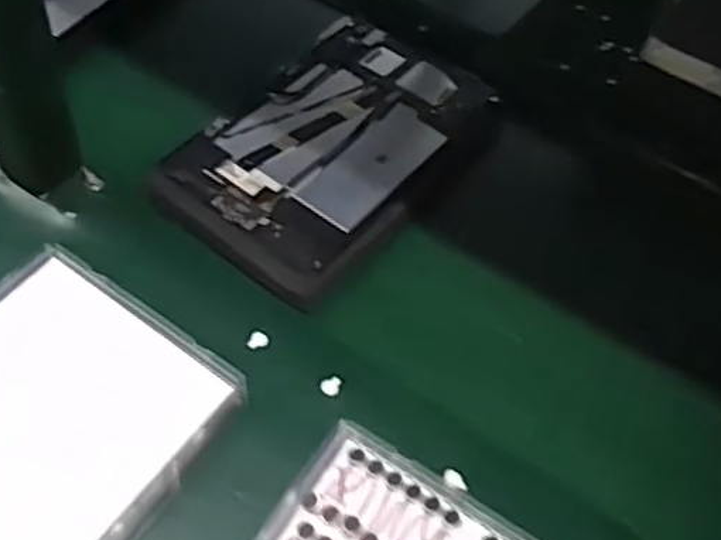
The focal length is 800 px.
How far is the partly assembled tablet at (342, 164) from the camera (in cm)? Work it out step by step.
Endpoints: (221, 255), (426, 57)
Physical size ≈ 21.6 cm
Size in pixels = √((426 − 221)² + (255 − 57)²) = 285 px
Depth = focal length × physical size ÷ size in pixels = 800 × 21.6 ÷ 285 = 60.6 cm
